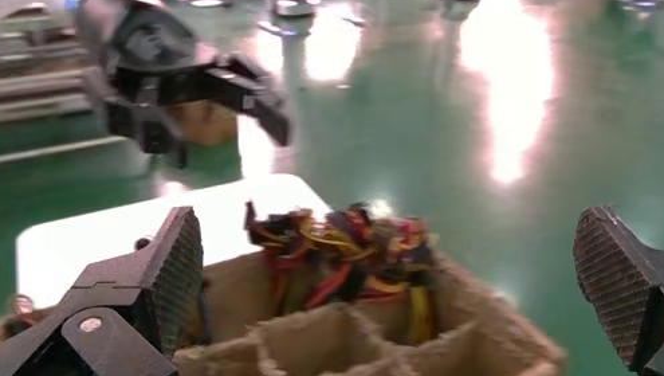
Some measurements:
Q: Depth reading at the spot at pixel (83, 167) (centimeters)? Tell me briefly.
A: Estimated at 319 centimetres.
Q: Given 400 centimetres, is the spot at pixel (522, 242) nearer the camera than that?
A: Yes.
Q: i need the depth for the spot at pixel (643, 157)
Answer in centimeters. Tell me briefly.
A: Approximately 324 centimetres.
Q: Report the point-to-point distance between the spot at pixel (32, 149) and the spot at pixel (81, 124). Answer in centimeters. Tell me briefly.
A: About 47 centimetres.
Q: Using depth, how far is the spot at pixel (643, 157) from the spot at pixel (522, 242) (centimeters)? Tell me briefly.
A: roughly 123 centimetres
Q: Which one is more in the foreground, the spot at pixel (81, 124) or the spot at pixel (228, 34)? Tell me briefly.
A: The spot at pixel (81, 124), I think.
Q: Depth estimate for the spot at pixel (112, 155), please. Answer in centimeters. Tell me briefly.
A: 332 centimetres or so.
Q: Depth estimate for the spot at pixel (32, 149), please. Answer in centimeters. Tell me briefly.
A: About 329 centimetres from the camera.
